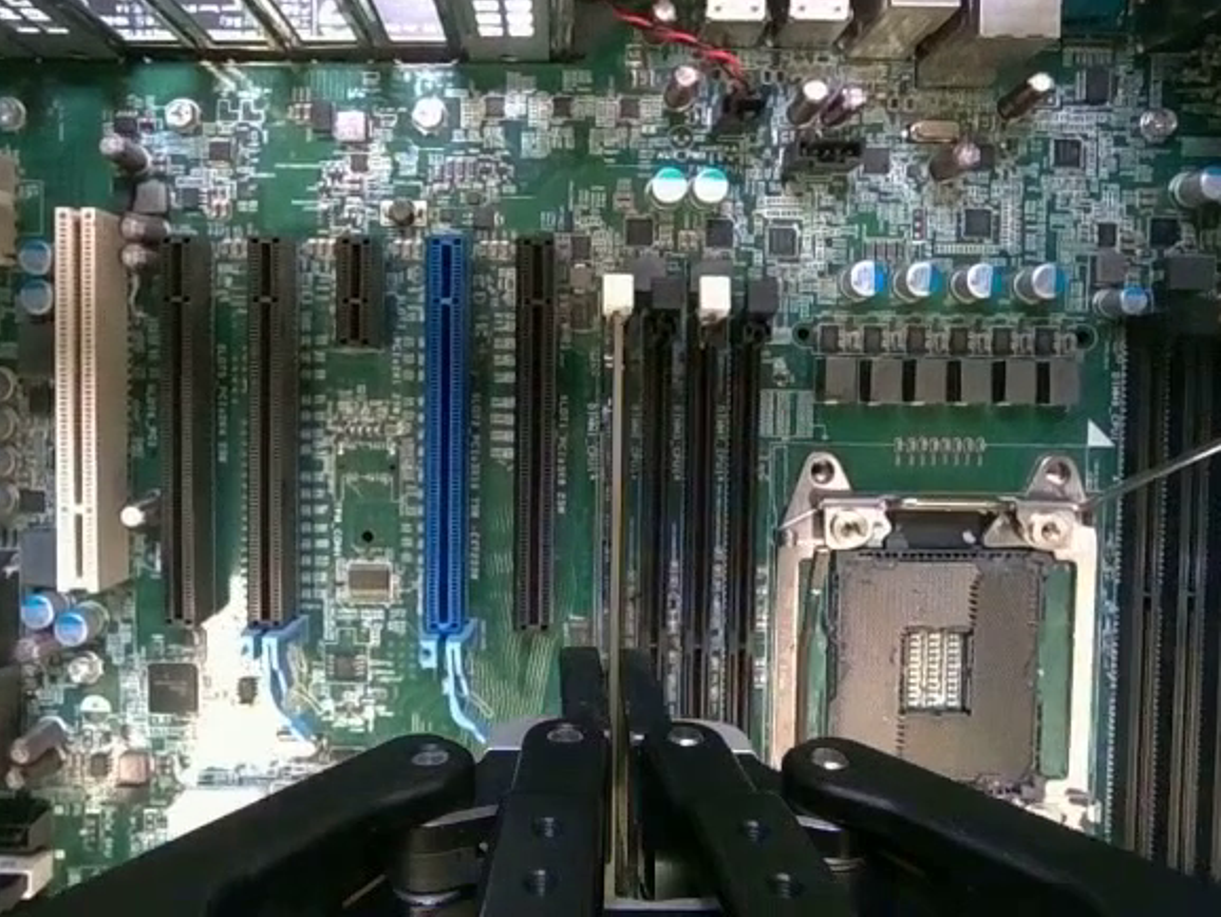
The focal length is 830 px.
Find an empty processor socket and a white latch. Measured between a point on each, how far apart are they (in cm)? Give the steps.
Empty processor socket: at (938, 643), depth ≈ 19.7 cm
White latch: at (617, 294), depth ≈ 17.9 cm
Offset in the image plane ≈ 11.2 cm
Depth offset = 19.7 - 17.9 = 1.8 cm
Total distance = √(offset in the image plane² + depth offset²) = √(11.2² + 1.8²) = 11.3 cm
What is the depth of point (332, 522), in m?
0.199
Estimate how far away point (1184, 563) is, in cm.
19.6
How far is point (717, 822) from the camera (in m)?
0.085
